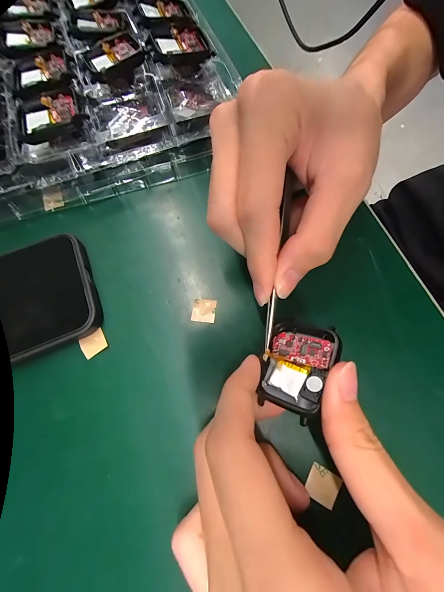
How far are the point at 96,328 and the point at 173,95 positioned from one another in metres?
0.19

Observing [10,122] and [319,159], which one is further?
[10,122]

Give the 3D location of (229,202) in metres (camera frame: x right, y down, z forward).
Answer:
(0.004, -0.047, 0.119)

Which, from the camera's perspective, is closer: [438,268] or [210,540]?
[210,540]

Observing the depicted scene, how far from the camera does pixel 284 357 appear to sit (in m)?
0.13

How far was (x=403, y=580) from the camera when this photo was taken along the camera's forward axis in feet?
0.23

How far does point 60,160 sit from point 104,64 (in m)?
0.08

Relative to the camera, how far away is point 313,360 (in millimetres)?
119

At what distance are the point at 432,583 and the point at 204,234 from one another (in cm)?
23.5

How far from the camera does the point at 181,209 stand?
0.22 meters

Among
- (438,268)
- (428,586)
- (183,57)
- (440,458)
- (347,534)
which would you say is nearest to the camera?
(428,586)

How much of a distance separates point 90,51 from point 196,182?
0.13 m

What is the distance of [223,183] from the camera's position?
0.394 ft

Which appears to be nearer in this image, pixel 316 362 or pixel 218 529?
pixel 218 529

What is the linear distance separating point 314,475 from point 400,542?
51mm

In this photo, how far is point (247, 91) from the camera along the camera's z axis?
0.329 ft

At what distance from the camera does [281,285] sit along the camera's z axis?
0.417 feet

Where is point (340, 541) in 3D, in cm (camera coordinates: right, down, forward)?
(5.5, 11.4, 11.2)

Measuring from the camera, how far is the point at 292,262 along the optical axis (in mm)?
121

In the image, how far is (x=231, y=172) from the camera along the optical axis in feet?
0.39

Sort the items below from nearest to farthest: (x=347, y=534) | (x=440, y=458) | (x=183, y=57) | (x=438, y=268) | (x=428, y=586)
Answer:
(x=428, y=586) → (x=347, y=534) → (x=440, y=458) → (x=183, y=57) → (x=438, y=268)

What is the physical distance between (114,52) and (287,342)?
0.26 meters

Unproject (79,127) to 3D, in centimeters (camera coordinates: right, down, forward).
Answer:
(-9.5, -11.3, 16.0)
